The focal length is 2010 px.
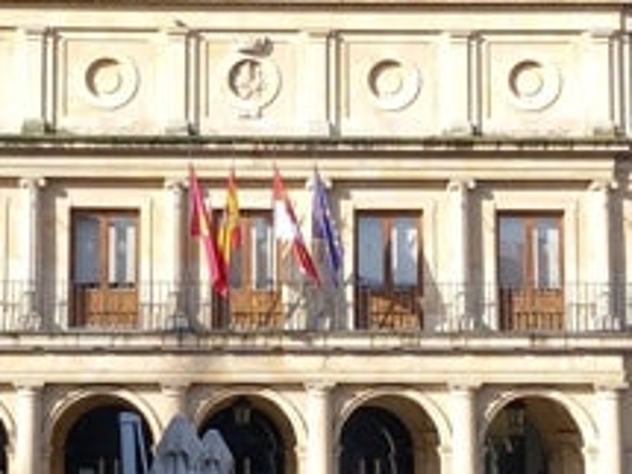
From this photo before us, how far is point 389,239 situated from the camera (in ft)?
88.1

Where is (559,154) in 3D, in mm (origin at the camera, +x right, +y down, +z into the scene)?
(3258, -1099, 26679)

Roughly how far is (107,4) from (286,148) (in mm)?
3121

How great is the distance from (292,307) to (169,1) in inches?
174

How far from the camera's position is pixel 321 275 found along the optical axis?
25890 mm

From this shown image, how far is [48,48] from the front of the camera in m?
26.8

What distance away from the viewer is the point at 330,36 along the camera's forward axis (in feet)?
88.4

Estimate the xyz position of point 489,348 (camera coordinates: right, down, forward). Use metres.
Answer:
(2.27, 1.46, 26.22)

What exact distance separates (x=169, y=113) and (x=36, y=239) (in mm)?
2416

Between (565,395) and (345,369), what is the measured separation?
9.70 ft

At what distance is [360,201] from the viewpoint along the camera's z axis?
2674 centimetres

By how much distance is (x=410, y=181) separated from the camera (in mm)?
26822

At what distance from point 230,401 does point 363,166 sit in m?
3.59

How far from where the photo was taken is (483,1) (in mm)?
27122

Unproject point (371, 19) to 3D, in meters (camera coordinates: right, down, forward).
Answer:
(0.76, -2.95, 27.14)

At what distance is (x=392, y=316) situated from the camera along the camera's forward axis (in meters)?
26.8

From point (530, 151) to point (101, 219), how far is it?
5.78 m

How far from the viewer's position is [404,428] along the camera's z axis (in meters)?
28.1
